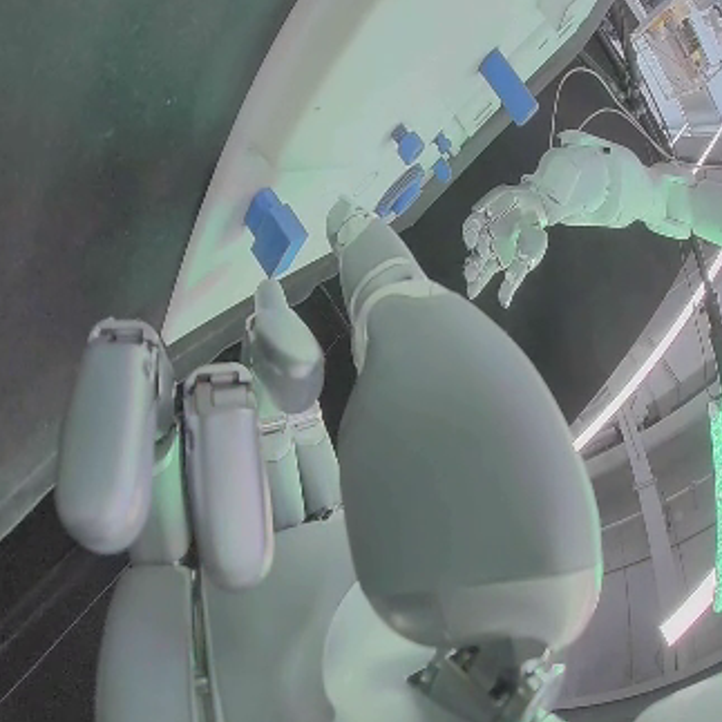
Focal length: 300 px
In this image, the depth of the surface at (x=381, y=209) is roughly 11.3 in.
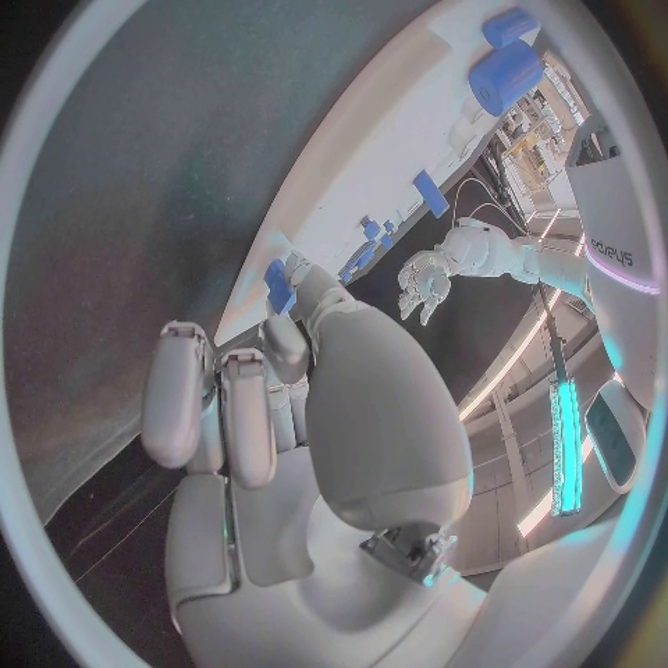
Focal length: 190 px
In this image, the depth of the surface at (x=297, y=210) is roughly 3.2 in.
